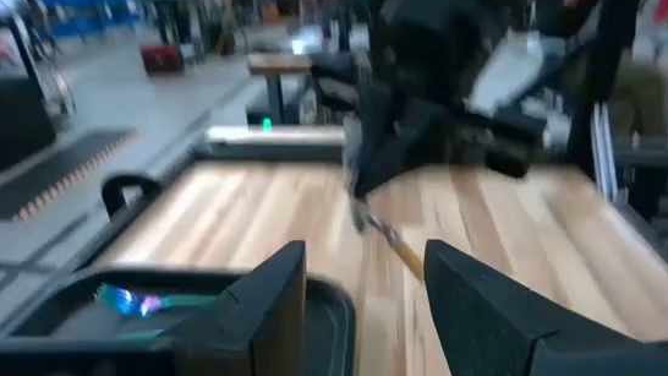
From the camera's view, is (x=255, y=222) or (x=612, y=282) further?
(x=255, y=222)

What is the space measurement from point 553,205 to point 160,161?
2816 mm

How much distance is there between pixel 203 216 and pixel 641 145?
81.0 centimetres

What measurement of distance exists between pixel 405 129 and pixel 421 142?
0.047 feet

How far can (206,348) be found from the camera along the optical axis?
4.1 centimetres

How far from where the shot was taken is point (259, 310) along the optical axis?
0.066m

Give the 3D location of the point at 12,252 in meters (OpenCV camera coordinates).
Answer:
(-1.616, 0.326, 1.969)

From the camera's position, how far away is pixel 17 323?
1.335 ft

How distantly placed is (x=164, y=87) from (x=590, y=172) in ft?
15.836

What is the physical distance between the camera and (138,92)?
4555 millimetres

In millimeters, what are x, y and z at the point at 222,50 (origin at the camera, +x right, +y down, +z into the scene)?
(-1595, -1950, 5638)

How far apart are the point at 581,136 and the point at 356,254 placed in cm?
47.4

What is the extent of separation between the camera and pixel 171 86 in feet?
15.503

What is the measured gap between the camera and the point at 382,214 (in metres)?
0.612

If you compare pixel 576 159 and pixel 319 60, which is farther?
pixel 576 159

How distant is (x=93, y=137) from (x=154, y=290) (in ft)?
11.375

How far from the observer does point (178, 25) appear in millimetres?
5377

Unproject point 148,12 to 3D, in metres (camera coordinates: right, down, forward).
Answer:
(-2.495, -2.354, 5.305)

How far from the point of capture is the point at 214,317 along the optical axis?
6.3 cm

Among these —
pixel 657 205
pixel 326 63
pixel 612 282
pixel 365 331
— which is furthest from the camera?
pixel 657 205

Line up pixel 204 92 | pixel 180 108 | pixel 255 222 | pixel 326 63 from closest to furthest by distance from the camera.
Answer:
pixel 326 63 < pixel 255 222 < pixel 180 108 < pixel 204 92

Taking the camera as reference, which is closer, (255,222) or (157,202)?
(255,222)

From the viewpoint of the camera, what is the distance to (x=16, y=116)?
2.953 metres
